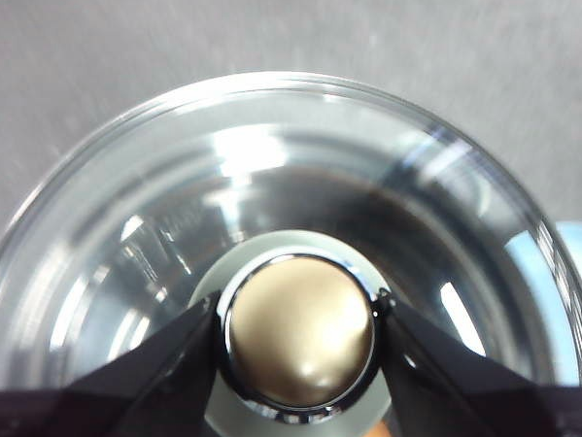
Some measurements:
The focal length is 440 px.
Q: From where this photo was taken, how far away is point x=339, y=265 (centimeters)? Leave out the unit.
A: 11.6
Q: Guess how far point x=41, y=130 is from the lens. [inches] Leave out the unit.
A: 16.1
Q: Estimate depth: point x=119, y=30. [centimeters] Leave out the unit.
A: 46.8
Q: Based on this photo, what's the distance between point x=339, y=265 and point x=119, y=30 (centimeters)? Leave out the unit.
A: 45.3
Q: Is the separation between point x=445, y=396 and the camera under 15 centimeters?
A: yep
